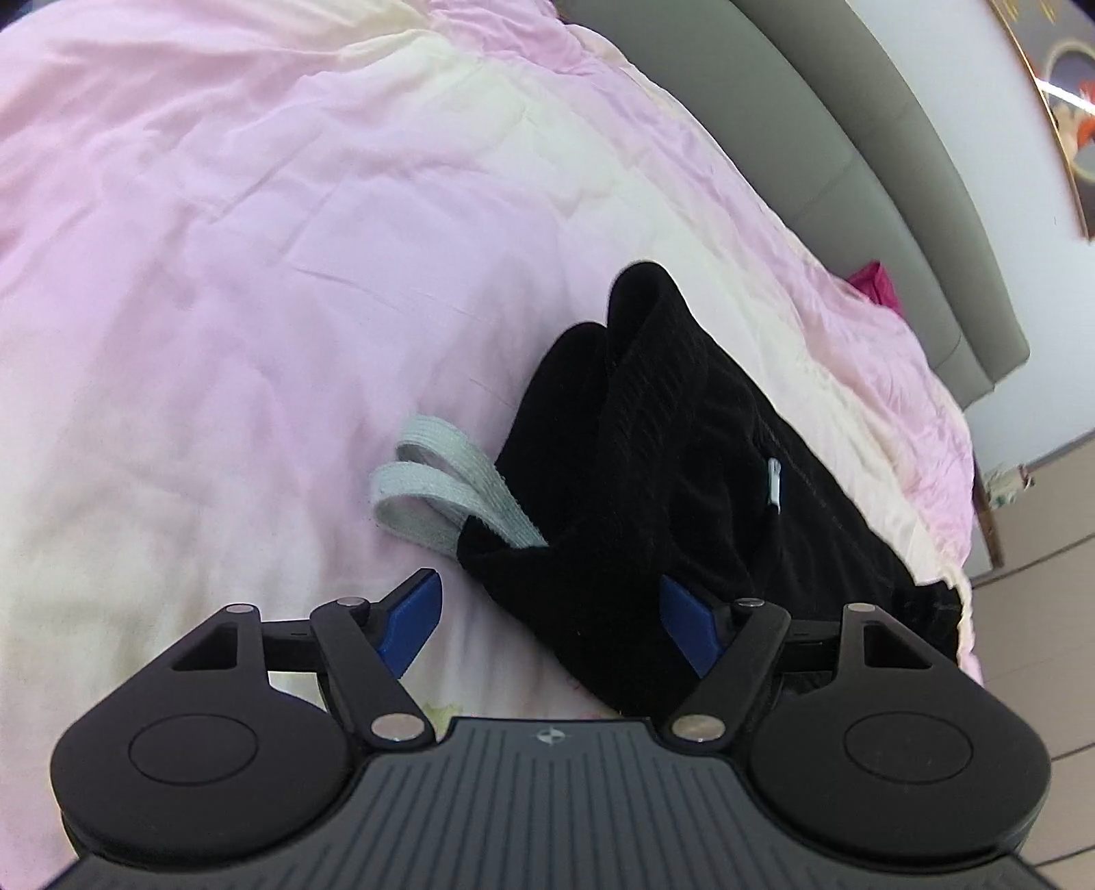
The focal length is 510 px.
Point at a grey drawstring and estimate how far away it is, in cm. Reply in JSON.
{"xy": [439, 497], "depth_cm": 16.1}
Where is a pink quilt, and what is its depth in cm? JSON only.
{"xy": [240, 274], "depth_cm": 16.2}
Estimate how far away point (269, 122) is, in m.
0.190
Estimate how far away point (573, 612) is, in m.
0.159
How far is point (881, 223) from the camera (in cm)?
89.9
